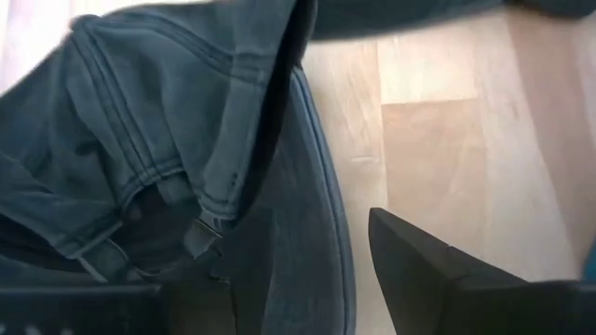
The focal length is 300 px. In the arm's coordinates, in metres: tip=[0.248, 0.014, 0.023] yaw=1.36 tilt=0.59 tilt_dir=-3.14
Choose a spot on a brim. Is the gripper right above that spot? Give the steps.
Brim: at (312, 234)
Going straight down, the gripper lands at: (325, 221)
Gap right in the picture: about -0.006 m
Gap up in the picture: about -0.005 m
Picture right, in the arm's axes = (cos(yaw), sin(yaw)) = (cos(1.36), sin(1.36)) = (0.209, 0.978)
Picture up, in the arm's axes = (-sin(yaw), cos(yaw)) = (-0.978, 0.209)
Move = gap right * picture right + gap up * picture up = -0.006 * (0.209, 0.978) + (-0.005) * (-0.978, 0.209) = (0.004, -0.007) m
New position = tip + move = (0.248, 0.014) + (0.004, -0.007) = (0.252, 0.007) m
Length of the move = sqrt(0.004^2 + (-0.007)^2) = 0.008 m
Lined up (within 0.02 m)? 0.008 < 0.02, so yes
